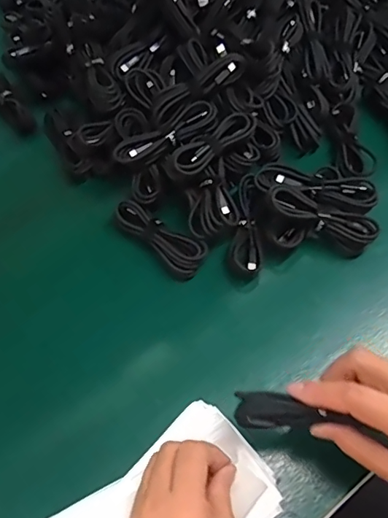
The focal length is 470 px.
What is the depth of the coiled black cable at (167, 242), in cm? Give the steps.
Edge pixels: (114, 214), (201, 266)
Actual span ≈ 9.9 cm
Apparent span = √((201 - 114)² + (266 - 214)²) = 101 px
Depth = focal length × actual span / apparent span = 470 × 9.9 / 101 = 46.1 cm
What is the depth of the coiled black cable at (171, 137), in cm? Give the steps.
Edge pixels: (118, 162), (216, 109)
Actual span ≈ 11.6 cm
Apparent span = √((216 - 118)² + (162 - 109)²) = 111 px
Depth = focal length × actual span / apparent span = 470 × 11.6 / 111 = 49.1 cm
